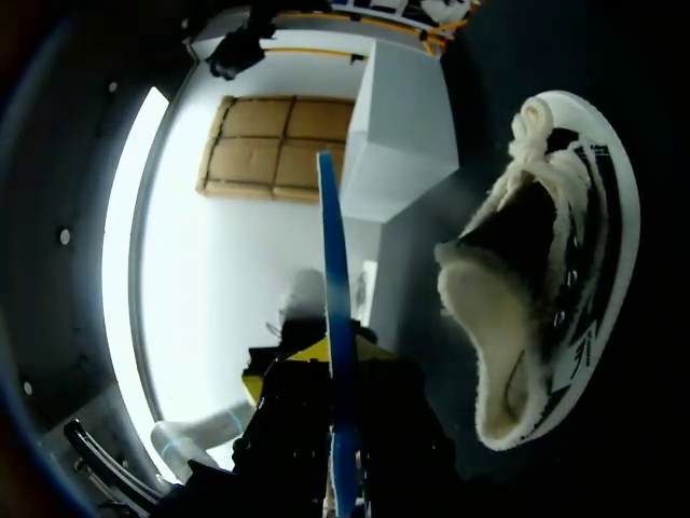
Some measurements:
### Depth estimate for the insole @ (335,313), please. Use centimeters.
The camera is 8.2cm from the insole @ (335,313).

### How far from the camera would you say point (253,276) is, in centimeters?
The depth is 143.4cm.

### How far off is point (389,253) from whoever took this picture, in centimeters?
It's roughly 57.3cm from the lens.

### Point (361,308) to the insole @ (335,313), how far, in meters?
I'd say 1.347m.

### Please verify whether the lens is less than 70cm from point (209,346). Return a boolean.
False

